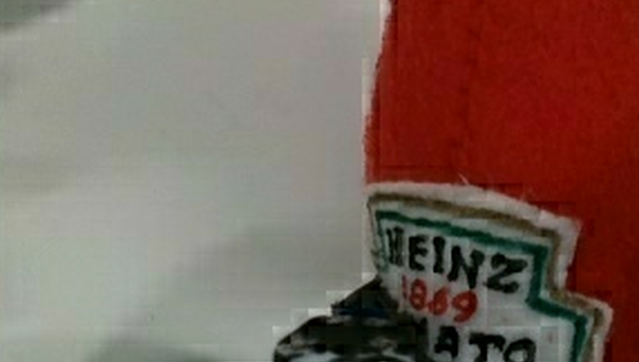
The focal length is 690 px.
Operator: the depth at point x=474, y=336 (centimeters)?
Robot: About 13.1 centimeters
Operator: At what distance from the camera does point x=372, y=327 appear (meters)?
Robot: About 0.129 meters
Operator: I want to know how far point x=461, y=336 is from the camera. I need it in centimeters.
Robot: About 13.2 centimeters
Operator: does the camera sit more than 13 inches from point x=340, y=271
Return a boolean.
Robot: False
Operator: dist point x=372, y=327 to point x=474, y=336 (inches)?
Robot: About 0.8 inches
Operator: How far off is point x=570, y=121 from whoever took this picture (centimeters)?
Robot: About 11.9 centimeters
